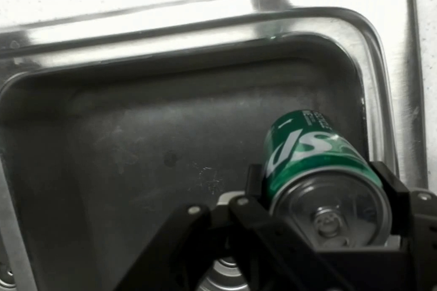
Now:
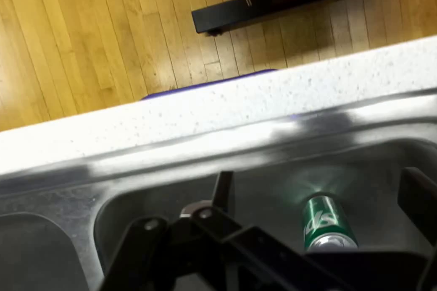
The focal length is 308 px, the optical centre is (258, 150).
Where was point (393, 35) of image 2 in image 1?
hidden
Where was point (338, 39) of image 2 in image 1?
hidden
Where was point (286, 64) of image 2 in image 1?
hidden
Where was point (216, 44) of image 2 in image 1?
hidden
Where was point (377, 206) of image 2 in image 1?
hidden
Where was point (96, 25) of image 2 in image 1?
out of view
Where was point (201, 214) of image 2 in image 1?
on the gripper
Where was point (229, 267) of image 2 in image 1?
on the gripper
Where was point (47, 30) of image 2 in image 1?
out of view
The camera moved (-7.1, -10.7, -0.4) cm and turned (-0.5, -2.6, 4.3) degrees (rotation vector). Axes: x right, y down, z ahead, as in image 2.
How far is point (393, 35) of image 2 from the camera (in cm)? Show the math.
Same point in image 1: hidden, so can't triangulate
Depth ≈ 104.2 cm
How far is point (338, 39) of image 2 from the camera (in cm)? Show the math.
Same point in image 1: hidden, so can't triangulate
Depth ≈ 106.0 cm
